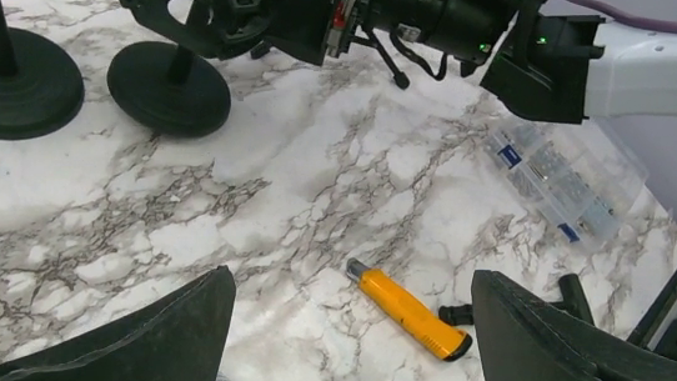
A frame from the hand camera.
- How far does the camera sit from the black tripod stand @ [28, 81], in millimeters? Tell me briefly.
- Maybe 407 millimetres.
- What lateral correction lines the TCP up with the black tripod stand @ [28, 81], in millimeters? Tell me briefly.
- Maybe 287 millimetres to the left.
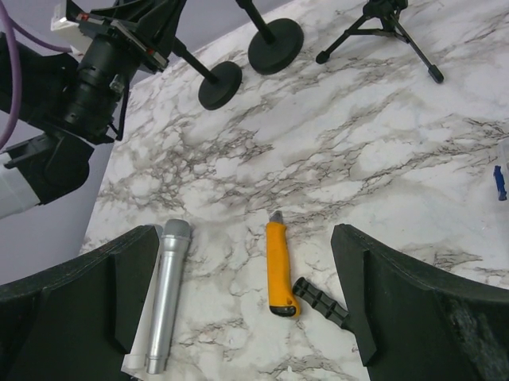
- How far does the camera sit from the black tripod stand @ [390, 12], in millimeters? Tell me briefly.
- Maybe 385 millimetres.
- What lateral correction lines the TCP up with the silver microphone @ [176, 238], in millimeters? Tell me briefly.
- Maybe 123 millimetres to the left.
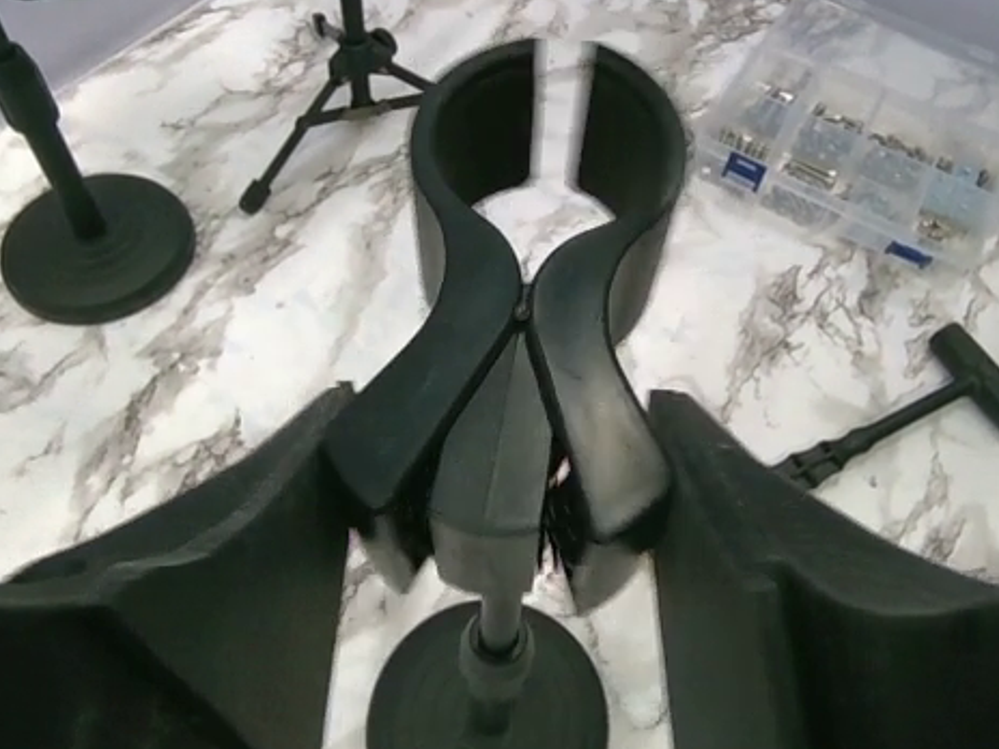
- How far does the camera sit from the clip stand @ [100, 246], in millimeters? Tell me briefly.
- Maybe 500 millimetres.
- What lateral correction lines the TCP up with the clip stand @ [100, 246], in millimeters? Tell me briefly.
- Maybe 264 millimetres to the left.
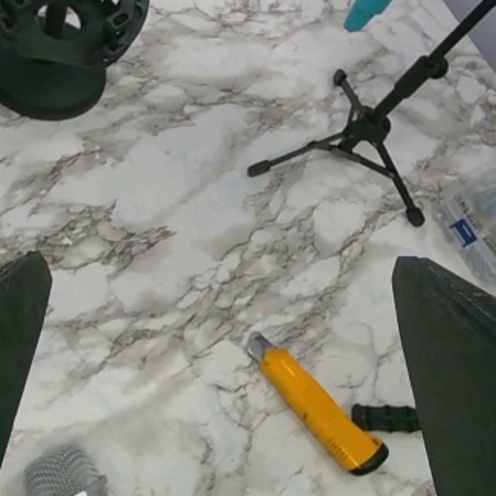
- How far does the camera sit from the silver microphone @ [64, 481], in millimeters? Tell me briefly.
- Maybe 361 millimetres.
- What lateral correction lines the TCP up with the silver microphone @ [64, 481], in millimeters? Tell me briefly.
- Maybe 106 millimetres to the left.
